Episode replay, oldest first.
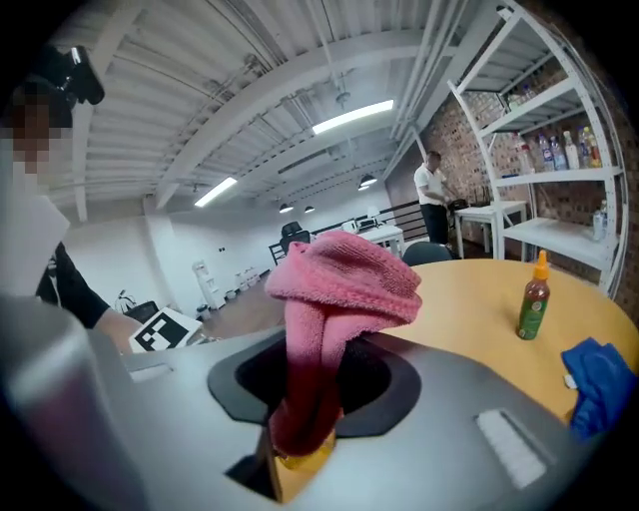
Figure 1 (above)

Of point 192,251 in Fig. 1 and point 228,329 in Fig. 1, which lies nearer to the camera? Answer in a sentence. It's point 228,329 in Fig. 1.
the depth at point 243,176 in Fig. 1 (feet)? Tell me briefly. Close to 11.3 ft.
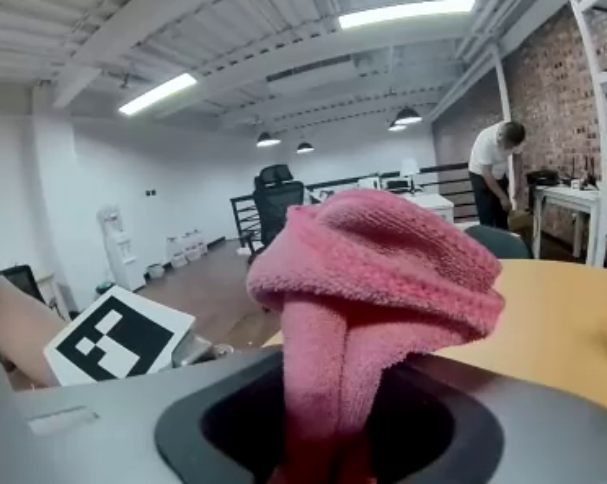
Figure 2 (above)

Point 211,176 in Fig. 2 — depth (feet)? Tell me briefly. 17.8 ft.
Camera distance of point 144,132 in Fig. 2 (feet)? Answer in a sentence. It's about 12.4 ft away.
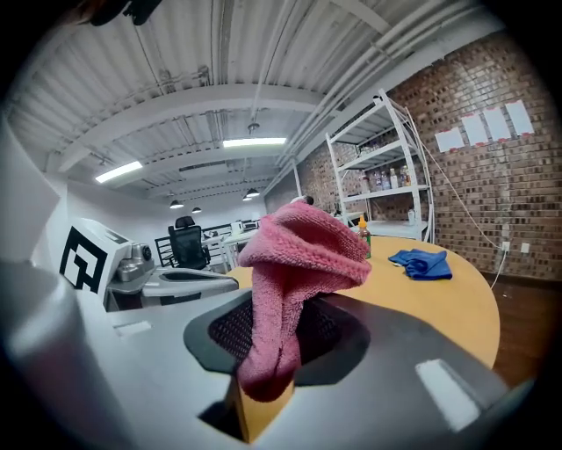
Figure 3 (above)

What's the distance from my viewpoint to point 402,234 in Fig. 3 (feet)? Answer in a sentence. It's roughly 3.3 ft from the lens.
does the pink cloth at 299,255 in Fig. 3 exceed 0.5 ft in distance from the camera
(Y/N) N.
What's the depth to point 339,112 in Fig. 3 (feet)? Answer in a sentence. The depth is 6.2 ft.
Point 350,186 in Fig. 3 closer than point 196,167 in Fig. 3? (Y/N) Y.
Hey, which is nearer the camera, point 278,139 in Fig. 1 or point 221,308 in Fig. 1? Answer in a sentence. Point 278,139 in Fig. 1 is closest.
